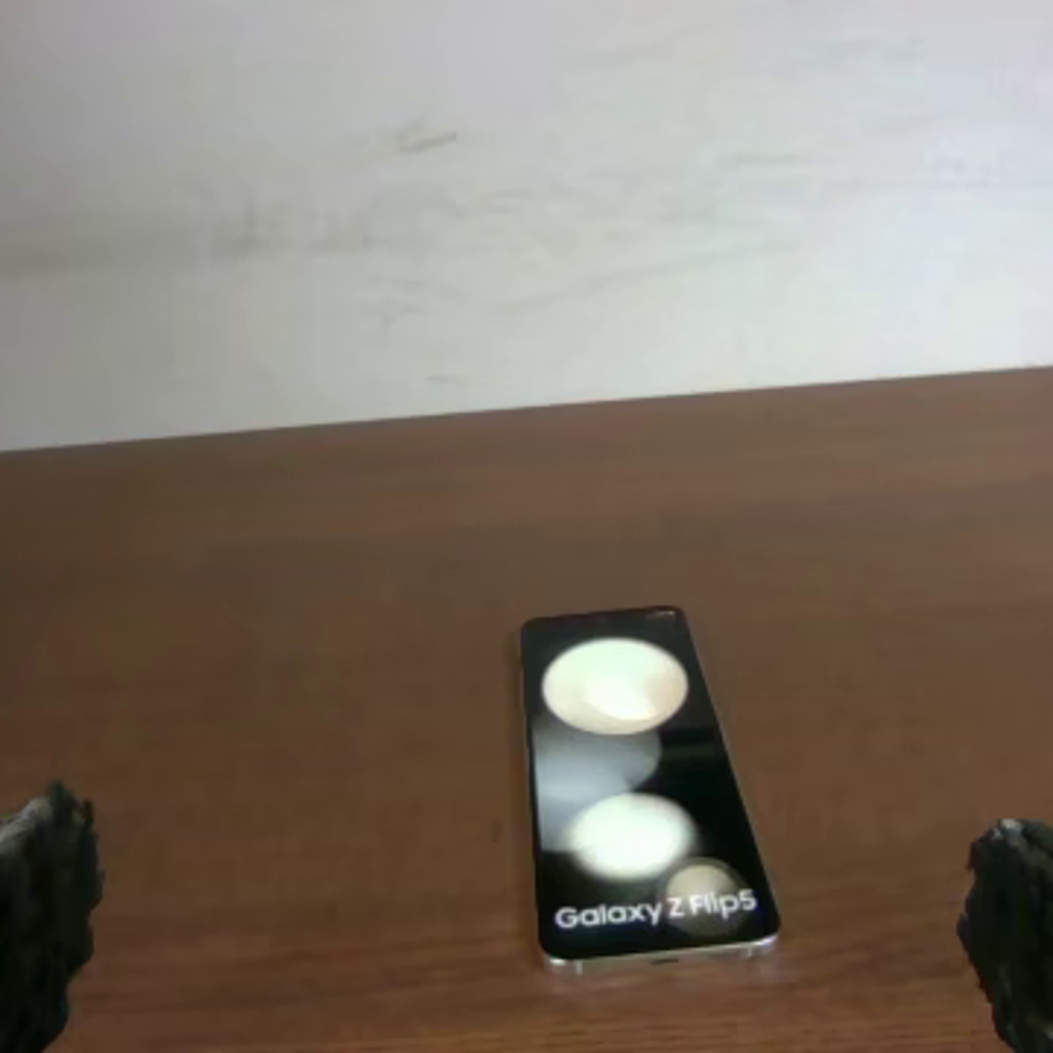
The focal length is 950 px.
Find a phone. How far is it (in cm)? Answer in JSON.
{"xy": [650, 867], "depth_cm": 29.6}
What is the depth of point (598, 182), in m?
0.560
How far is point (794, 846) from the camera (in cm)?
30.7
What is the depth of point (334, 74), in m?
0.527
